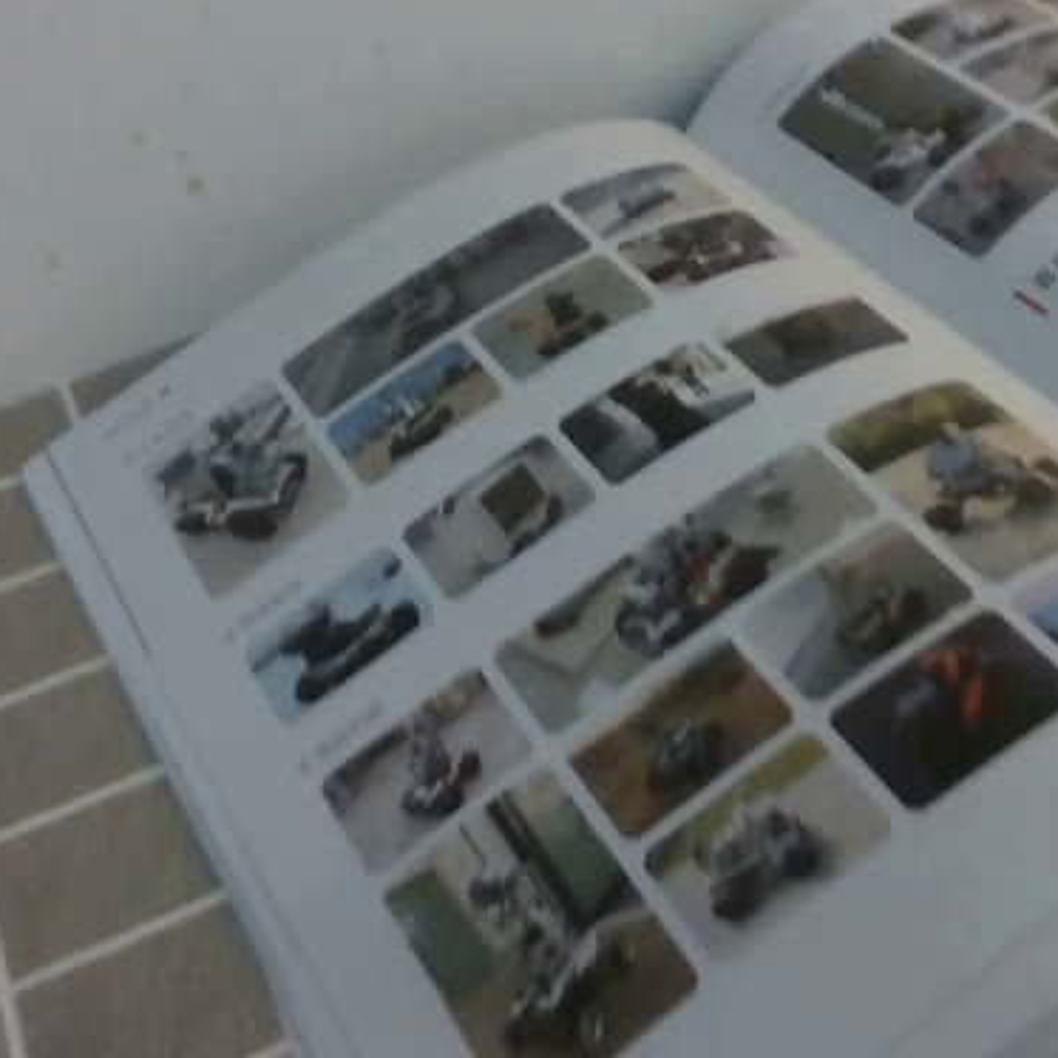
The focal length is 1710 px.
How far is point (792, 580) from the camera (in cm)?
35.7
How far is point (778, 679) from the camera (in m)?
0.340
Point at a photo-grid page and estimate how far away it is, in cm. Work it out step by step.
Position in the image: (636, 633)
Endpoints: (255, 937), (1027, 392)
Span in pixels = sqrt((1027 - 255)^2 + (937 - 392)^2) = 945 px
Real span ≈ 20.8 cm
Distance = focal length * real span / span in pixels = 1710 * 20.8 / 945 = 37.6 cm
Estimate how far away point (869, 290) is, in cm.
44.0
